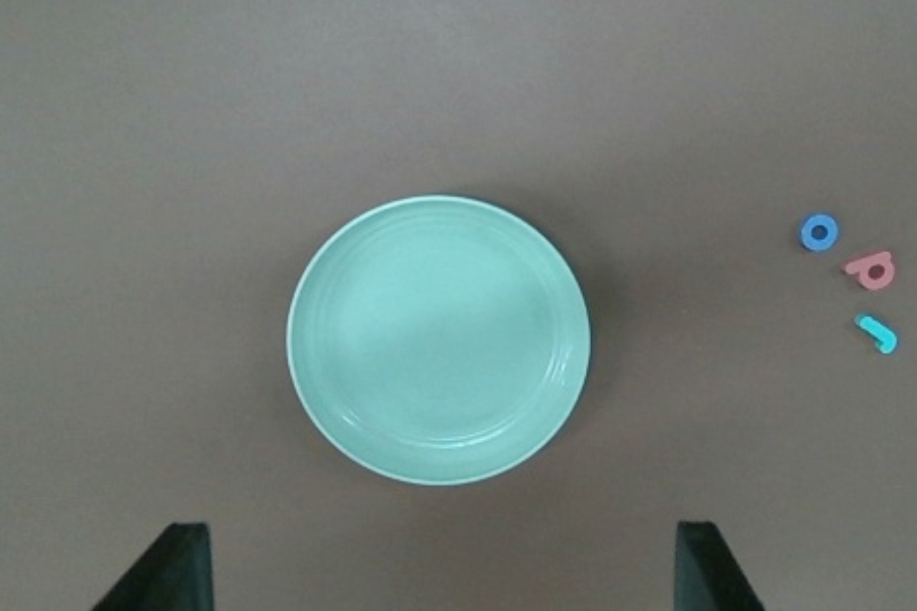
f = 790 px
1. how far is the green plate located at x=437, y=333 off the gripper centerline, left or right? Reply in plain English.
Should be 1.2 in left.
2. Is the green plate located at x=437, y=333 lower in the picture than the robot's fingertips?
No.
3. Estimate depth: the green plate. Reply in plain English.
Looks like 21.1 in.
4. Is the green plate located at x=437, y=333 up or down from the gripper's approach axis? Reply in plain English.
It's down in the gripper's frame.
